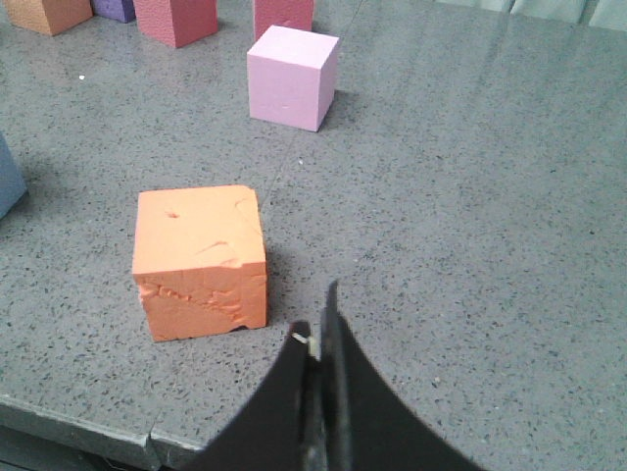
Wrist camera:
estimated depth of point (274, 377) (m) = 0.087
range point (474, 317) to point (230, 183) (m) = 0.198
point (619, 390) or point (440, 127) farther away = point (440, 127)
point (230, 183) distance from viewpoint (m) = 0.369
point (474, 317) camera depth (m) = 0.295
